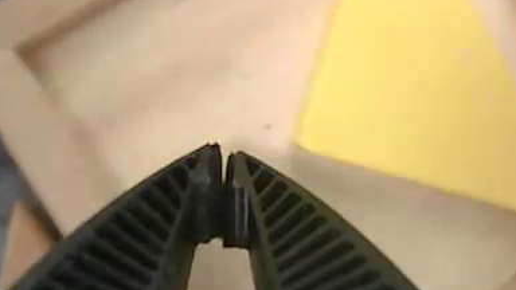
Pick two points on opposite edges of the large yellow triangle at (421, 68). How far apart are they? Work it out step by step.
True size ≈ 5.5 cm
Endpoints: (295, 134), (490, 33)
Apparent size = √((490 - 295)² + (134 - 33)²) = 220 px
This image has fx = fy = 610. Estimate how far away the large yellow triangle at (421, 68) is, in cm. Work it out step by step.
Distance = focal length · true size / apparent size = 610 · 5.5 / 220 = 15.2 cm
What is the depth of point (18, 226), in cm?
13.0
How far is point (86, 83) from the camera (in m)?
0.137
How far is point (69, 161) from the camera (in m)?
0.130
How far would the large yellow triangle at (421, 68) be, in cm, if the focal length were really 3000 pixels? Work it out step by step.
Distance = focal length · true size / apparent size = 3000 · 5.5 / 220 = 75.0 cm
